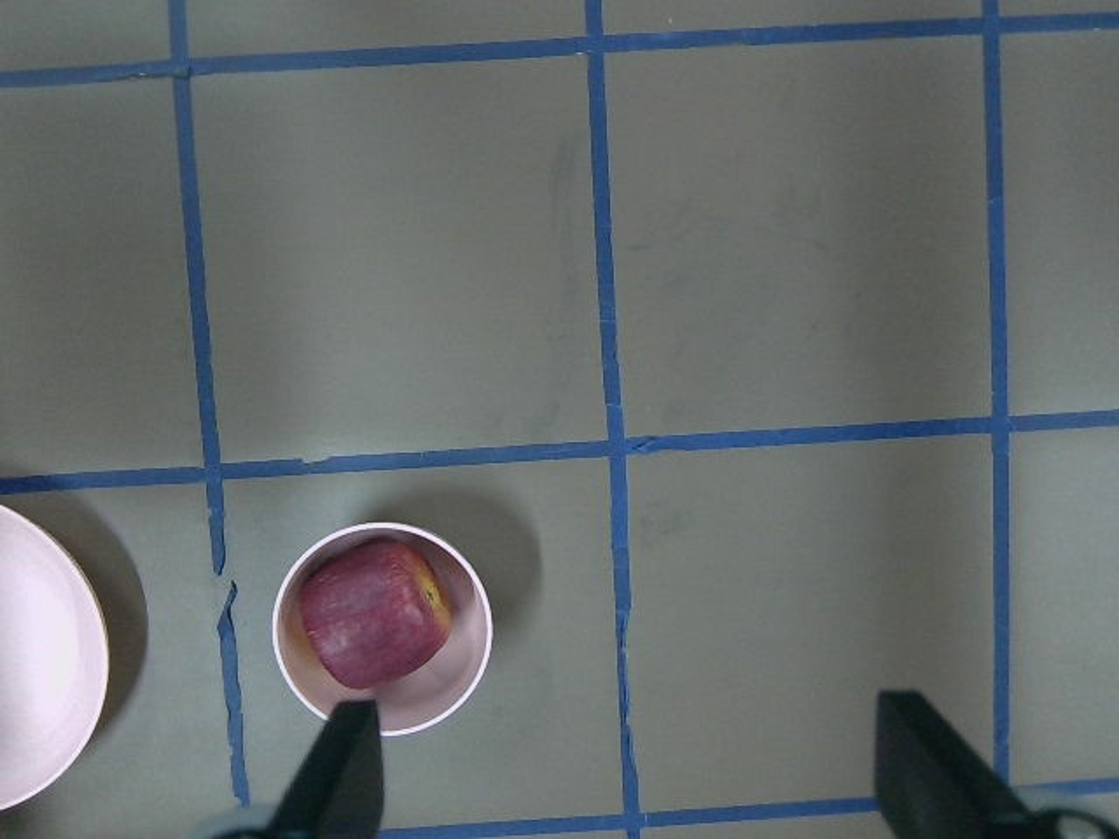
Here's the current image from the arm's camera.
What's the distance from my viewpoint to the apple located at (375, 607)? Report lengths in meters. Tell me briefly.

From the lens, the apple located at (375, 607) is about 0.434 meters away.

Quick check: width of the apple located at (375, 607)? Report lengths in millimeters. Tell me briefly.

The true width of the apple located at (375, 607) is 75 millimeters.

